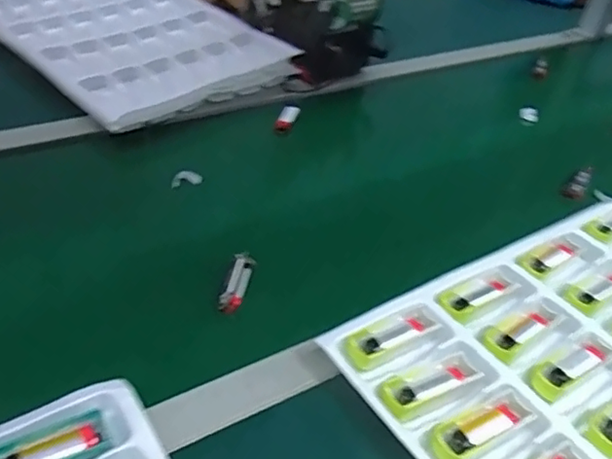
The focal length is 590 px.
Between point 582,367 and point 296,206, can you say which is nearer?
point 582,367

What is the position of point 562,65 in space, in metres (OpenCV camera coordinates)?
(0.554, -0.354, 1.283)

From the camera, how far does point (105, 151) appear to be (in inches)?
29.25

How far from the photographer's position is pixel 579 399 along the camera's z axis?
0.480 m

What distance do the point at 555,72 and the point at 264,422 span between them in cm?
113.5

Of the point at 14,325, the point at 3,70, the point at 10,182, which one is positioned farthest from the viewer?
the point at 3,70

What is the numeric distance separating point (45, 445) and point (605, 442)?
39.9 centimetres

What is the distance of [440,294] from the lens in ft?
1.764

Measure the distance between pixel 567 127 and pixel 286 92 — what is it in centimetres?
78.8

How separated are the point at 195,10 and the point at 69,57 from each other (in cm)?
23.9

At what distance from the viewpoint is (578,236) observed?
2.072 ft

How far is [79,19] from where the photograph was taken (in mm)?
921

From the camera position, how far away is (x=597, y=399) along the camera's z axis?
0.479 meters

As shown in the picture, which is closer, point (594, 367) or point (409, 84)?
point (594, 367)

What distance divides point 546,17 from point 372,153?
61.3cm

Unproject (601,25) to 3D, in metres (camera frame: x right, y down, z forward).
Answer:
(0.594, -0.410, 1.198)

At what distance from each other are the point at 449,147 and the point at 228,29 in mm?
492

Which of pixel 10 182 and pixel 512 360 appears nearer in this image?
pixel 512 360

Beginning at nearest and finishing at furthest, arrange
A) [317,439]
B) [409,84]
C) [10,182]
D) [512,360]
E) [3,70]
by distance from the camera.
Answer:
[317,439] → [512,360] → [10,182] → [3,70] → [409,84]

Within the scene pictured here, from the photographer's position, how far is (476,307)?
0.531 meters

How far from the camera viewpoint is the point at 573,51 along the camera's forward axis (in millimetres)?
1261

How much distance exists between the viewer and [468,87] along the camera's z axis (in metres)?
1.092

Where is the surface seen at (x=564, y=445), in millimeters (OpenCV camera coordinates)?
(184, 154, 424)
